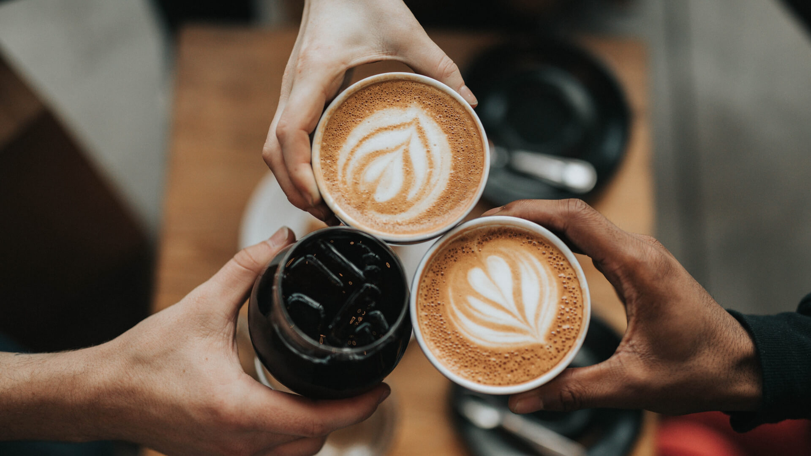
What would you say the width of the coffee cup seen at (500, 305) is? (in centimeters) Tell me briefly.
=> Just about 9.5 cm.
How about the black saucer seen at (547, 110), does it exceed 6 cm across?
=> Yes
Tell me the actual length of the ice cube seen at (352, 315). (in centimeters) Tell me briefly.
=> I'd say 3.5 cm.
